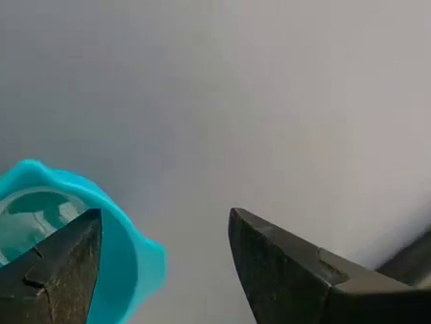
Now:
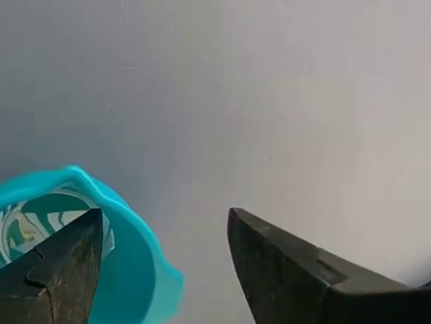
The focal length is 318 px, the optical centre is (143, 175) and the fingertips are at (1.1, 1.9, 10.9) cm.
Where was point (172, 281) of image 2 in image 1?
[154, 255]
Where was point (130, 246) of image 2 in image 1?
[110, 233]
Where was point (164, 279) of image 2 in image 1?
[145, 256]
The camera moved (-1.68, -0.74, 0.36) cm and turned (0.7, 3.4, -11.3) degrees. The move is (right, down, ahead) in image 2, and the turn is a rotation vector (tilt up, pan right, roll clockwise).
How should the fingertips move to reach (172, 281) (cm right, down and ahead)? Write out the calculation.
Same point in image 1: (154, 255)
Lens distortion: small
Without the rotation = (154, 255) rotated by (-0.7, -3.4, 11.3) degrees = (119, 258)
Shift in x = 119 - 172 = -53 px
Pixels from centre = 119 - 143 = -24 px
Depth = (focal length · move right - pixels from centre · move ahead) / shift = (318 · (-1.68) - (-24) · 0.36) / (-53) = (-534.24 - (-8.64)) / (-53) = -525.6 / (-53) = 9.9 cm
Right of the camera = (x - centre x) · depth / focal length = (172 - 143) · 9.9 / 318 = 0.9 cm
Down from the camera = (y - centre y) · depth / focal length = (281 - 175) · 9.9 / 318 = 3.3 cm
Offset = (right, down, depth) - fingertips = (0.9, 3.3, 9.9) - (1.1, 1.9, 10.9) = (-0.2, 1.4, -1.0) cm
Would closing now pinch that exact spot? maybe
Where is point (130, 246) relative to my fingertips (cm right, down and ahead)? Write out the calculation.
Same point in image 1: (110, 233)
Lens distortion: small
Without the rotation = (110, 233) rotated by (-0.7, -3.4, 11.3) degrees = (80, 228)
Shift in x = 80 - 130 = -50 px
Pixels from centre = 80 - 143 = -63 px
Depth = (focal length · move right - pixels from centre · move ahead) / shift = (318 · (-1.68) - (-63) · 0.36) / (-50) = (-534.24 - (-22.68)) / (-50) = -511.56 / (-50) = 10.2 cm
Right of the camera = (x - centre x) · depth / focal length = (130 - 143) · 10.2 / 318 = -0.4 cm
Down from the camera = (y - centre y) · depth / focal length = (246 - 175) · 10.2 / 318 = 2.3 cm
Offset = (right, down, depth) - fingertips = (-0.4, 2.3, 10.2) - (1.1, 1.9, 10.9) = (-1.5, 0.4, -0.7) cm
Would closing now pinch that exact spot? yes
